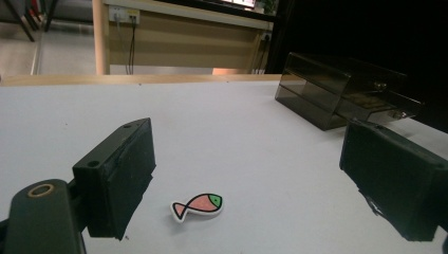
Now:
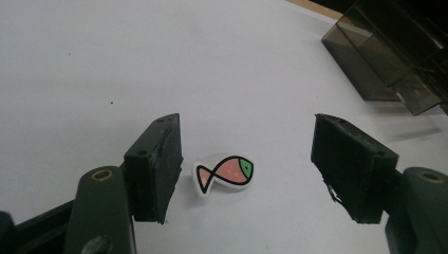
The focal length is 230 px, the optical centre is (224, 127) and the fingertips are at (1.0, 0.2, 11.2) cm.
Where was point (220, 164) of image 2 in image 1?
[192, 200]
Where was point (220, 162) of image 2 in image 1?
[192, 198]
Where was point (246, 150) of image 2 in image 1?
[214, 188]
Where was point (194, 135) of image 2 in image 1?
[171, 187]
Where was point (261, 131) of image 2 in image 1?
[227, 174]
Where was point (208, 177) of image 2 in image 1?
[183, 209]
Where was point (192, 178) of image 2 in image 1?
[171, 213]
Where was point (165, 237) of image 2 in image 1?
out of view
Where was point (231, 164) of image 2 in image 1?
[202, 199]
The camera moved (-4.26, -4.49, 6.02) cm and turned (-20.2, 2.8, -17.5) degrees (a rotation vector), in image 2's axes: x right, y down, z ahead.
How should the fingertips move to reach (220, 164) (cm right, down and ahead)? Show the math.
Same point in image 1: (192, 200)
Lens distortion: small
Without the rotation = (192, 200) rotated by (20.2, -2.8, 17.5) degrees = (174, 104)
Shift in y = 104 - 164 = -60 px
Pixels from centre = 104 - 127 = -23 px
Depth = (focal length · move down - pixels from centre · move ahead) / shift = (230 · (-4.49) - (-23) · 6.02) / (-60) = (-1032.7 - (-138.46)) / (-60) = -894.24 / (-60) = 14.9 cm
Right of the camera = (x - centre x) · depth / focal length = (220 - 224) · 14.9 / 230 = -0.3 cm
Down from the camera = (y - centre y) · depth / focal length = (164 - 127) · 14.9 / 230 = 2.4 cm
From the fingertips = (right, down, depth) - fingertips = (-0.3, 2.4, 14.9) - (1.0, 0.2, 11.2) = (-1.3, 2.2, 3.7) cm
Between the fingers? no
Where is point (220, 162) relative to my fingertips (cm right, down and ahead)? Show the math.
Same point in image 1: (192, 198)
Lens distortion: small
Without the rotation = (192, 198) rotated by (20.2, -2.8, 17.5) degrees = (175, 102)
Shift in y = 102 - 162 = -60 px
Pixels from centre = 102 - 127 = -25 px
Depth = (focal length · move down - pixels from centre · move ahead) / shift = (230 · (-4.49) - (-25) · 6.02) / (-60) = (-1032.7 - (-150.5)) / (-60) = -882.2 / (-60) = 14.7 cm
Right of the camera = (x - centre x) · depth / focal length = (220 - 224) · 14.7 / 230 = -0.3 cm
Down from the camera = (y - centre y) · depth / focal length = (162 - 127) · 14.7 / 230 = 2.2 cm
From the fingertips = (right, down, depth) - fingertips = (-0.3, 2.2, 14.7) - (1.0, 0.2, 11.2) = (-1.3, 2.0, 3.5) cm
Between the fingers? no
